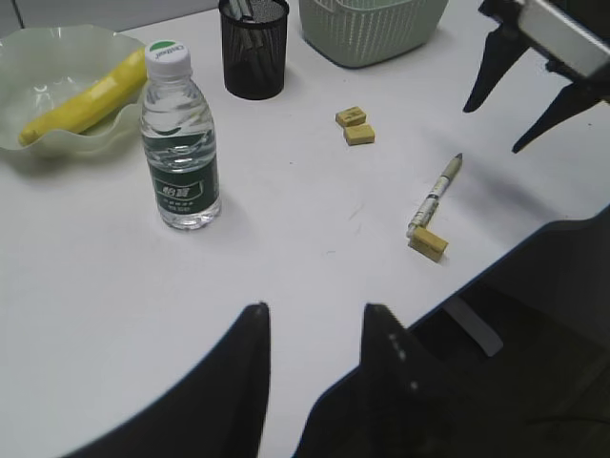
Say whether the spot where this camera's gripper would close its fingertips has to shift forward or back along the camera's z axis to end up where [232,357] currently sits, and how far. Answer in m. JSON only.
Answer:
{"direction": "back", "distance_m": 0.031}

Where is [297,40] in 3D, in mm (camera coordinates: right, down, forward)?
(-11, -247, 683)

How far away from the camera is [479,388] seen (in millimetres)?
1060

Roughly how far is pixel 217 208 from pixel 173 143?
100 mm

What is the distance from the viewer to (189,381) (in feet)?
0.268

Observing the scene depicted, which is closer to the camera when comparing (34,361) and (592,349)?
(34,361)

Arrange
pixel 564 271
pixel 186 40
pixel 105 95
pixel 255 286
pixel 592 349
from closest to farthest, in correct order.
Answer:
pixel 255 286
pixel 105 95
pixel 186 40
pixel 564 271
pixel 592 349

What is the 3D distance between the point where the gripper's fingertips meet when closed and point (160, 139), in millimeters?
277

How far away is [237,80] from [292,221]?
21.2cm

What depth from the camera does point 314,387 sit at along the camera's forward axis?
352 millimetres

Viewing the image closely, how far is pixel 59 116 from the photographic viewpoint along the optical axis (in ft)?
1.550

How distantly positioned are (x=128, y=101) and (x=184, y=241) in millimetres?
197

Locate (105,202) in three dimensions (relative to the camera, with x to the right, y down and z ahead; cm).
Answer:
(-19.2, -0.8, 45.3)

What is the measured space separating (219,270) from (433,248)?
19.5 cm

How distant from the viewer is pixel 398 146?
0.545m

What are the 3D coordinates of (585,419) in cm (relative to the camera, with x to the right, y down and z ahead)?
(61.1, 45.4, 102.9)

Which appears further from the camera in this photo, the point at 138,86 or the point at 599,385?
the point at 599,385

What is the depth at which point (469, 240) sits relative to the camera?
0.460 meters

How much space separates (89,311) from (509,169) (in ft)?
1.484

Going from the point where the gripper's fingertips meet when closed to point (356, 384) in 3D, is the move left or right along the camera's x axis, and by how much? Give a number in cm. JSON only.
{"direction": "right", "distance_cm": 3.8}

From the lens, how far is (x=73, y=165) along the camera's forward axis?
48.2 centimetres

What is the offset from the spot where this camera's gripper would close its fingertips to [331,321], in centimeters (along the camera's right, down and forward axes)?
(1.9, 6.0, 26.9)

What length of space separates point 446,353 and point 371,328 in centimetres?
109.9

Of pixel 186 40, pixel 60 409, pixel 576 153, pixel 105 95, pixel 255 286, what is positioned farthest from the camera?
pixel 186 40

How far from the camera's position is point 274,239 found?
1.445ft

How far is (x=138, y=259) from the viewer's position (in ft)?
1.359

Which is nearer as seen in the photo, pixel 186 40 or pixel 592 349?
pixel 186 40
